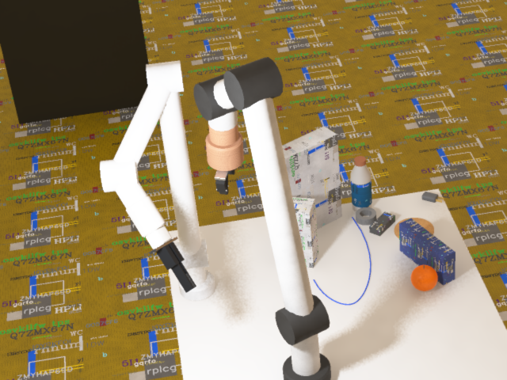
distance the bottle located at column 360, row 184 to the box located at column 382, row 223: 0.1 m
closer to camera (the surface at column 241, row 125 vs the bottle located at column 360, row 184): the bottle located at column 360, row 184
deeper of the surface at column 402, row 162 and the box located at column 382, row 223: the surface at column 402, row 162
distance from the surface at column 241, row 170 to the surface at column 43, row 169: 0.8 m
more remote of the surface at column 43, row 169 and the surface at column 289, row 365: the surface at column 43, row 169
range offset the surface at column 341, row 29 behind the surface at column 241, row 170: 0.9 m
